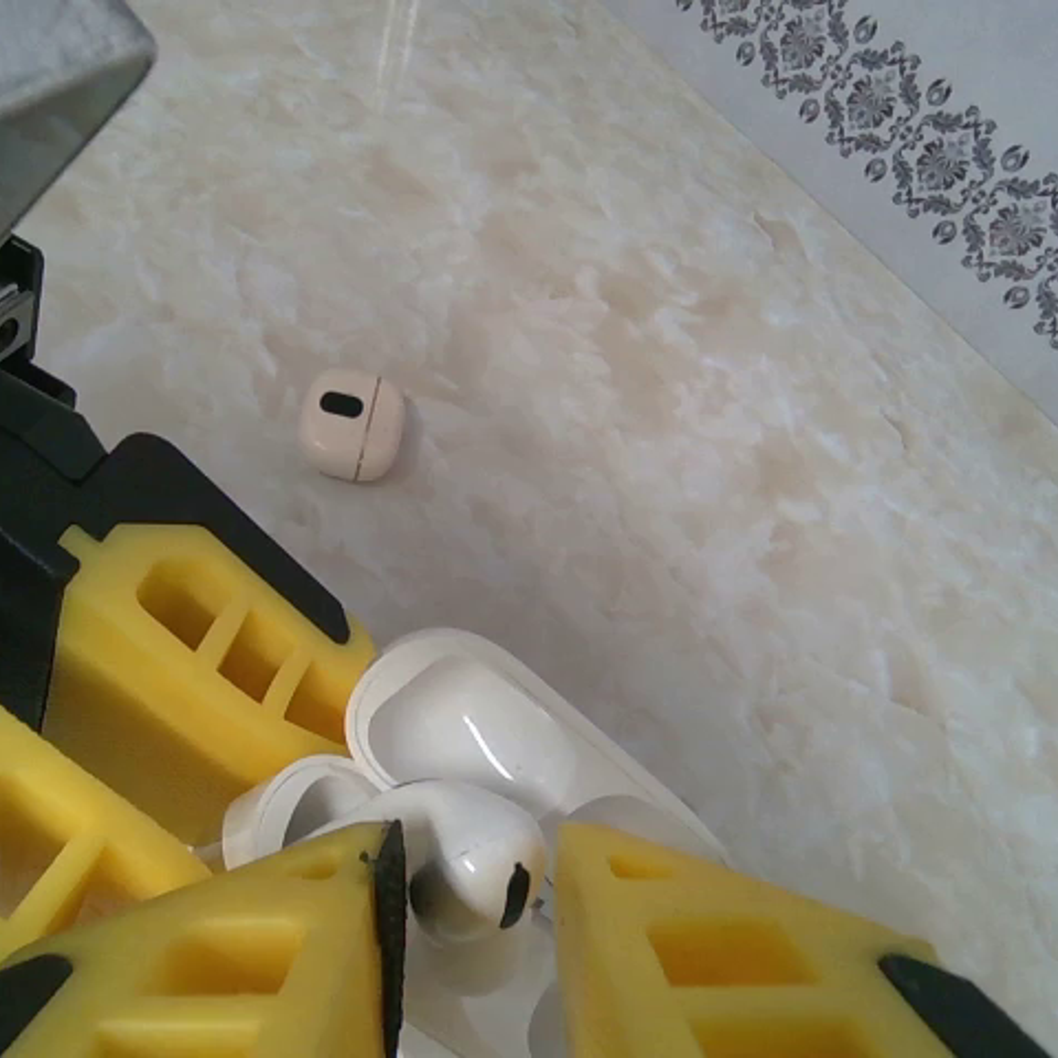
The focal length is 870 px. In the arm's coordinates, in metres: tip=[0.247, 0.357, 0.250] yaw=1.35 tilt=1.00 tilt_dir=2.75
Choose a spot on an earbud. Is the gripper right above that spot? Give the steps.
Earbud: at (477, 849)
Going straight down, the gripper lands at: (475, 865)
Gap right in the picture ≈ -0.001 m
Gap up in the picture ≈ 0.001 m
Picture right, in the arm's axes = (cos(yaw), sin(yaw)) = (cos(1.35), sin(1.35)) = (0.219, 0.976)
Picture up, in the arm's axes = (-sin(yaw), cos(yaw)) = (-0.976, 0.219)
Move = gap right × picture right + gap up × picture up = -0.001 × (0.219, 0.976) + 0.001 × (-0.976, 0.219) = (-0.001, -0.001) m
Target = tip + move = (0.247, 0.357) + (-0.001, -0.001) = (0.246, 0.356) m
Length of the move = √((-0.001)² + (-0.001)²) = 0.001 m
Lined up (within 0.02 m)? 0.001 < 0.02, so yes
